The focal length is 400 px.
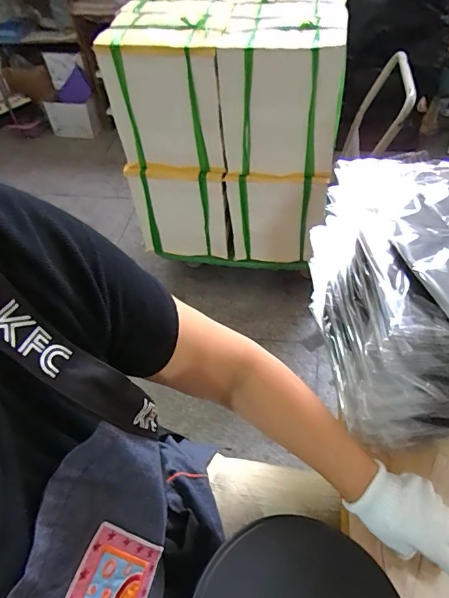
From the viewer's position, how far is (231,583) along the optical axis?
0.466m

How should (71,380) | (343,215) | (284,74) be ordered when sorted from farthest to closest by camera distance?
(284,74) > (343,215) > (71,380)

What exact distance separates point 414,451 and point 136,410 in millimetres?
433

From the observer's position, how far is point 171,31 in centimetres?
130.0

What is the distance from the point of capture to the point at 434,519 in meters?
0.395

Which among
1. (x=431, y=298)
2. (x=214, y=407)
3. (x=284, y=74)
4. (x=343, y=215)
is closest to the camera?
(x=431, y=298)

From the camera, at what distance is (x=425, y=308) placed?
0.378 m

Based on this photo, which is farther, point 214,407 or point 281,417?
point 214,407

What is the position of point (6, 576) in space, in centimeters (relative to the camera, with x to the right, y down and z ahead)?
(-11.0, 14.0, 19.6)

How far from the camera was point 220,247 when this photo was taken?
175.7 cm

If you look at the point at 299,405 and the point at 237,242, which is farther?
the point at 237,242

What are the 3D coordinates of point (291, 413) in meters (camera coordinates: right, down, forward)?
(0.072, 0.122, 0.411)

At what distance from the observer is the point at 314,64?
1215 millimetres

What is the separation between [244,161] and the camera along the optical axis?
1.460 m

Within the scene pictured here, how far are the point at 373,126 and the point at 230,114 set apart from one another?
778mm

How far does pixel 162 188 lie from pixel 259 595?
4.718ft

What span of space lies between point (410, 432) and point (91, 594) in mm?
377

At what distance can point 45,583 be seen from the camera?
8.93 inches

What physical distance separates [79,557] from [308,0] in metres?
1.711

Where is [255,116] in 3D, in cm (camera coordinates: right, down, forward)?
(10.3, -57.5, 136.4)

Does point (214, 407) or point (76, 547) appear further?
point (214, 407)

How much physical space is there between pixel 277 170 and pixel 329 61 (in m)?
0.347

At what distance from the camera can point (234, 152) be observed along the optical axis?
1.454m
